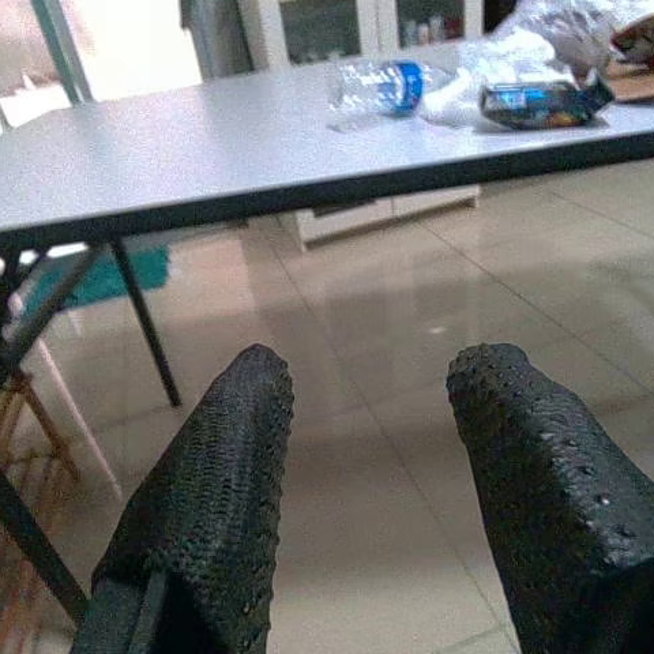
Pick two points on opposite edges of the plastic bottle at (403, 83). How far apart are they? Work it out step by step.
Actual size ≈ 11.9 cm
Edge pixels: (330, 100), (448, 74)
Size in pixels = √((448 - 330)² + (100 - 74)²) = 121 px
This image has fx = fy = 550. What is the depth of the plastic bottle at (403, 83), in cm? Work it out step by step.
Distance = focal length · actual size / size in pixels = 550 · 11.9 / 121 = 54.1 cm
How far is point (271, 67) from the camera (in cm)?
154.0
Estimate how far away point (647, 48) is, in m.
0.495
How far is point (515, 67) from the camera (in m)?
0.530
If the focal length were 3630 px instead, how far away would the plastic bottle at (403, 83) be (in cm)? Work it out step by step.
Distance = focal length · actual size / size in pixels = 3630 · 11.9 / 121 = 357.0 cm
